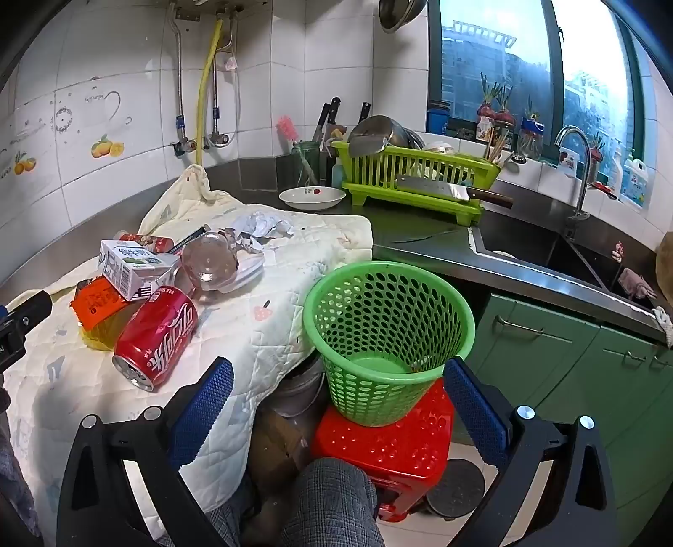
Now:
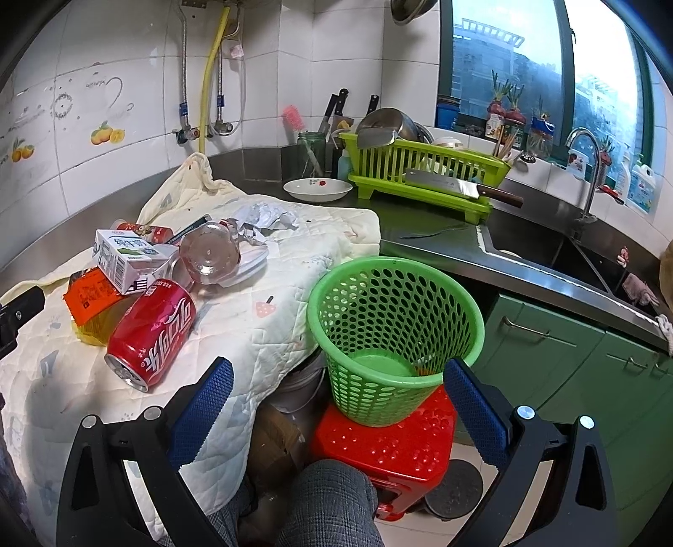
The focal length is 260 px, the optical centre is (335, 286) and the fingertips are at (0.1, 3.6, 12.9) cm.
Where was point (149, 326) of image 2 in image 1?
[154, 329]
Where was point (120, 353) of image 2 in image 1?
[128, 354]
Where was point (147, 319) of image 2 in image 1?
[152, 323]
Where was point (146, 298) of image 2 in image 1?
[150, 304]
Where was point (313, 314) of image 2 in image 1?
[309, 317]
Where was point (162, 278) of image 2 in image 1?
[165, 285]
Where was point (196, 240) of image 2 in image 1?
[196, 249]
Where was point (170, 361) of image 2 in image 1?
[174, 362]
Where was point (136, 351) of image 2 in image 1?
[142, 352]
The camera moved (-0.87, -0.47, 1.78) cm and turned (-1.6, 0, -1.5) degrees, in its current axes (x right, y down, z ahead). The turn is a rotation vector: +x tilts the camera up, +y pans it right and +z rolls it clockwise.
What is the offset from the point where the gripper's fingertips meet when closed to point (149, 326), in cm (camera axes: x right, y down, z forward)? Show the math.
Match in image 1: (154, 329)
Lens distortion: too large to triangulate
Depth ≈ 19.3 cm
Right of the camera ≈ -17.2 cm
Down from the camera ≈ 3.7 cm
Offset = (right, down, depth) - fingertips = (-17.2, 3.7, 19.3) - (0.1, 3.6, 12.9) = (-17.3, 0.1, 6.4) cm
Is that point where the fingertips would close? no
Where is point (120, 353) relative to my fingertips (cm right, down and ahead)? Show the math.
Match in image 1: (128, 354)
Lens distortion: too large to triangulate
Depth ≈ 16.2 cm
Right of the camera ≈ -18.7 cm
Down from the camera ≈ 5.8 cm
Offset = (right, down, depth) - fingertips = (-18.7, 5.8, 16.2) - (0.1, 3.6, 12.9) = (-18.8, 2.2, 3.3) cm
Is that point where the fingertips would close? no
